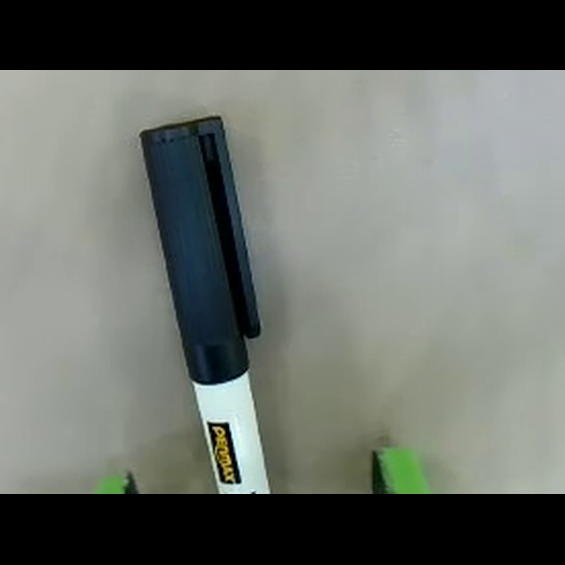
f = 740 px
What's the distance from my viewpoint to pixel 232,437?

15.0 cm

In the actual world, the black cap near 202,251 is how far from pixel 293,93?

3.5 cm

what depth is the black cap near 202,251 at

13.7 cm

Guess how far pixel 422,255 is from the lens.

14.9 cm

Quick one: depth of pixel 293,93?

14.0 cm

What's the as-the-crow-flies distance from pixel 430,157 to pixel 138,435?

8.5 cm

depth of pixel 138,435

15.7 cm

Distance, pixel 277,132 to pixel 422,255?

3.8 cm

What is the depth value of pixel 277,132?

14.1 cm

